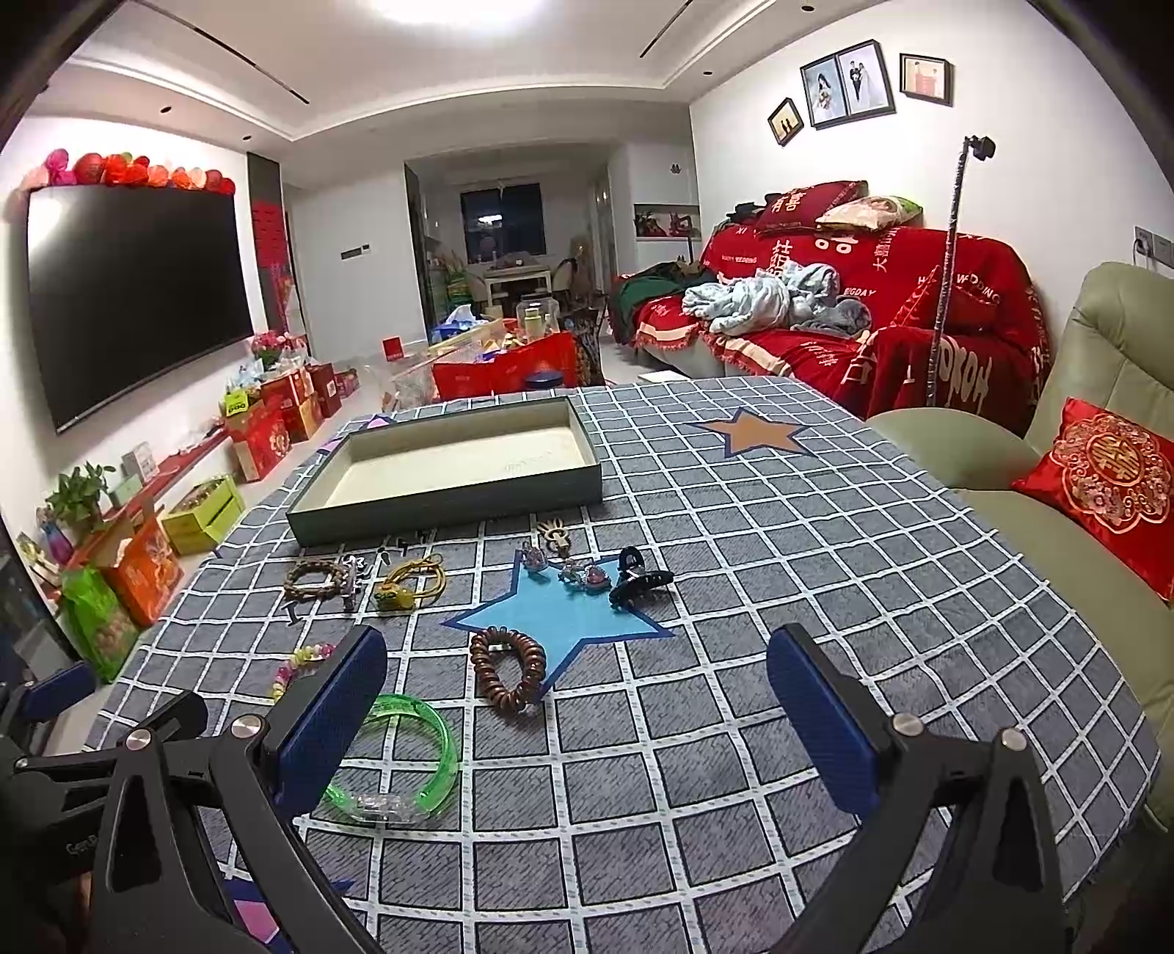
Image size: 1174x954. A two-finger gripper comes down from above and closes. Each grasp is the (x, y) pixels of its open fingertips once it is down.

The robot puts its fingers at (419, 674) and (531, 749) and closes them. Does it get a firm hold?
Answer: No

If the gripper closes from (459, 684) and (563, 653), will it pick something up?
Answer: Yes

